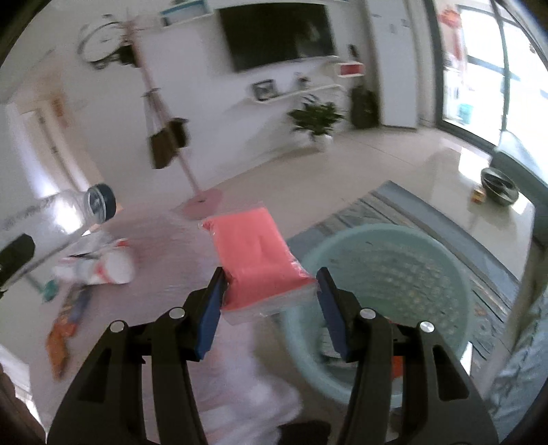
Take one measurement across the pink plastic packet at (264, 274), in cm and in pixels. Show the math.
Real size ≈ 6.1 cm
Edge pixels: (249, 210), (273, 313)
Size in the image = √((273 − 249)² + (313 − 210)²) = 106 px
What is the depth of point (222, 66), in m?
1.259
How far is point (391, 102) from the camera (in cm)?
178.3
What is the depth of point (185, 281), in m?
0.213
